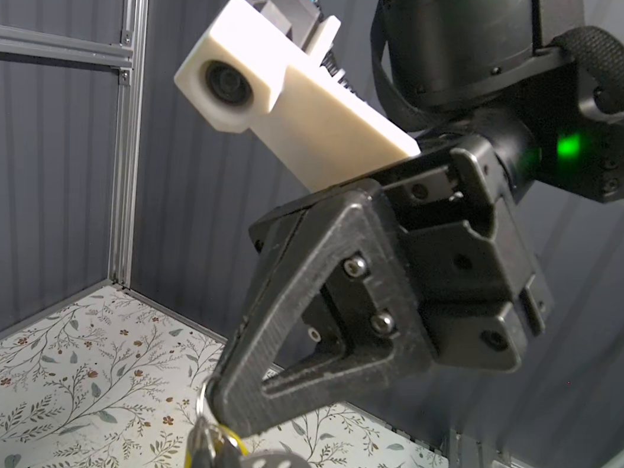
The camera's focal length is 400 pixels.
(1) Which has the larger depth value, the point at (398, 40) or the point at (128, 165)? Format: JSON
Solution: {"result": "point at (128, 165)"}
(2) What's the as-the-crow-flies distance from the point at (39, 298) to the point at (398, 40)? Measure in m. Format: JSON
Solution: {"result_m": 0.774}
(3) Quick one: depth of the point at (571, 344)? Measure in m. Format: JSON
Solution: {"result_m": 0.672}
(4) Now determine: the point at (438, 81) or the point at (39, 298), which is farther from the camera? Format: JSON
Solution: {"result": "point at (39, 298)"}
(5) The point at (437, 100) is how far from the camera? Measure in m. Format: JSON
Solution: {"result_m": 0.201}
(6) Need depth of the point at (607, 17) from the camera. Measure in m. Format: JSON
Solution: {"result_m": 0.560}
